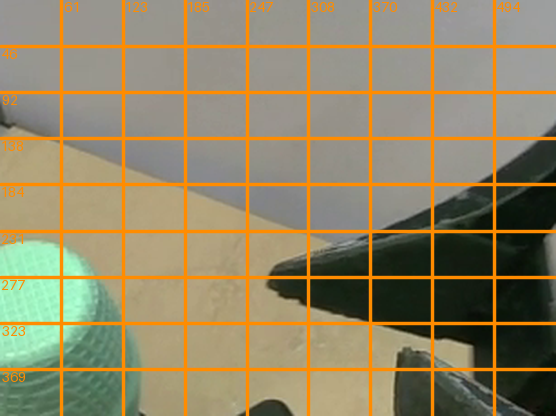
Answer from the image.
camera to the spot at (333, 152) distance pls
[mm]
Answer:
Close to 706mm.
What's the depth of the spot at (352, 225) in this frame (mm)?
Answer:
The camera is 766mm from the spot at (352, 225).
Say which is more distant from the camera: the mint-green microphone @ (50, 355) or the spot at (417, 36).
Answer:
The spot at (417, 36) is the farther one.
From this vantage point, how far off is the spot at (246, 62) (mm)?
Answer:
About 672mm from the camera.
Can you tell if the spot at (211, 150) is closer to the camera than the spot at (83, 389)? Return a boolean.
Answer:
False
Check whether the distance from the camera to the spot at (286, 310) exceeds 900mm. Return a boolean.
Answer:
False
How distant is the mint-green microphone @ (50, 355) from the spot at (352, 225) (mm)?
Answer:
Around 612mm, point to point.
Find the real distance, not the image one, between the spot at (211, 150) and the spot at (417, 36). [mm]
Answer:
Close to 252mm.
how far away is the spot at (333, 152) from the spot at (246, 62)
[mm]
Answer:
Estimated: 113mm.
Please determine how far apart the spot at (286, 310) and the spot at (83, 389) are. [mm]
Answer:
Looks like 508mm.
